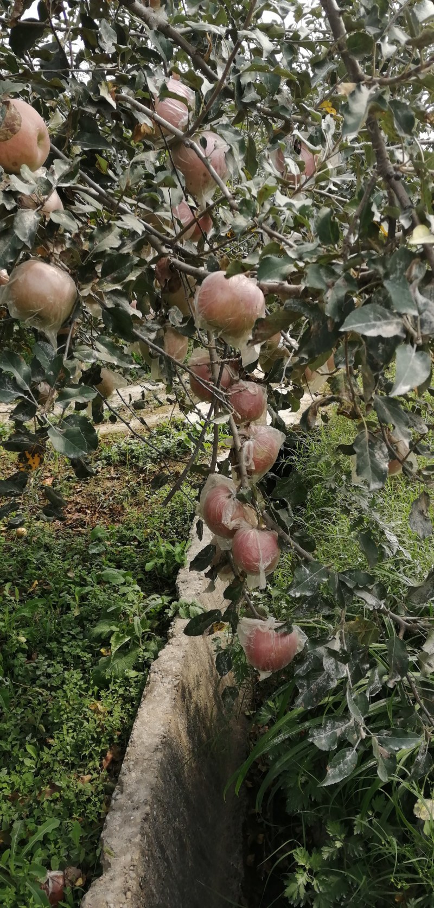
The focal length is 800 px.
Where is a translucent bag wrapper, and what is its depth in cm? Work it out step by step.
Location: (230, 311)
Opposite edges: (212, 272), (254, 360)
Span in pixels = sqrt((254 - 212)^2 + (360 - 272)^2) = 98 px
Actual span: about 12.2 cm
Distance from the camera = focal length * actual span / span in pixels = 800 * 12.2 / 98 = 99.6 cm
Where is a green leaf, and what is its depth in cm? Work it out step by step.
Location: (400, 283)
Opposite edges: (397, 249), (403, 314)
Span in pixels = sqrt((403 - 397)^2 + (314 - 249)^2) = 65 px
Actual span: about 6.5 cm
Distance from the camera = focal length * actual span / span in pixels = 800 * 6.5 / 65 = 80.0 cm
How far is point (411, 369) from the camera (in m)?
0.766
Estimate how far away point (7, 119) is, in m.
0.971
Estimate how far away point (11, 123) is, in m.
0.973
